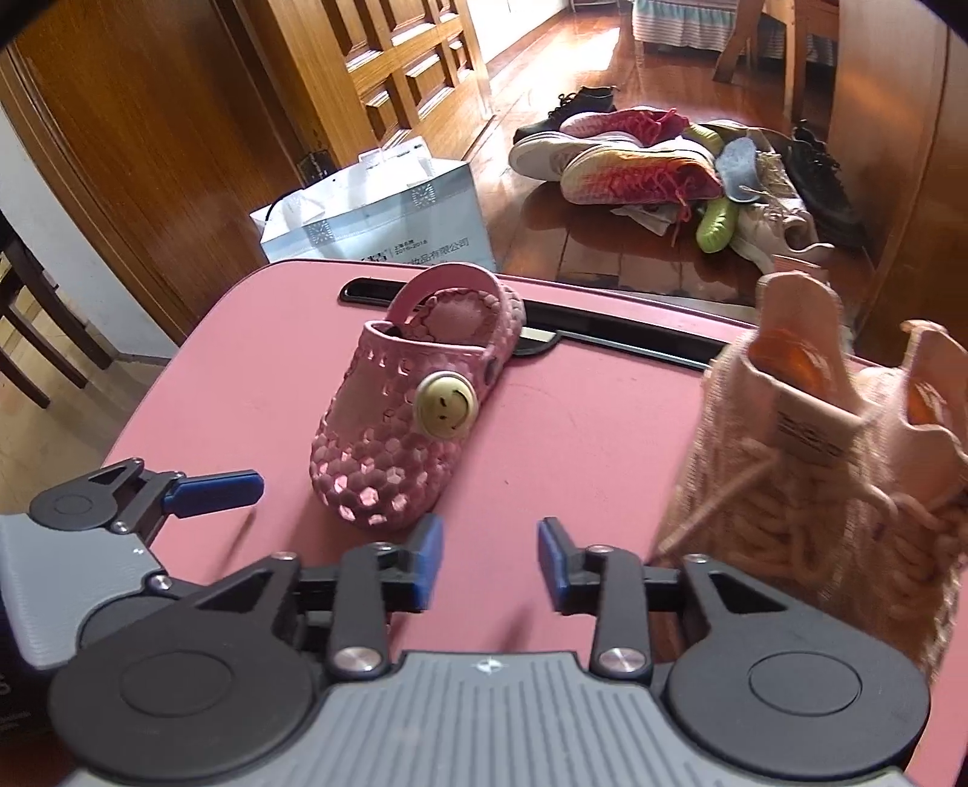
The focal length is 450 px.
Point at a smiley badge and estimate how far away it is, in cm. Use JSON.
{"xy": [445, 404], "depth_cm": 17.5}
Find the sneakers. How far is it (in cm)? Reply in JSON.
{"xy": [811, 461], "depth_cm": 10.7}
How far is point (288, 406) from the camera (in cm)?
25.7
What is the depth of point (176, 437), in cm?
27.1
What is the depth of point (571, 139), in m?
0.716
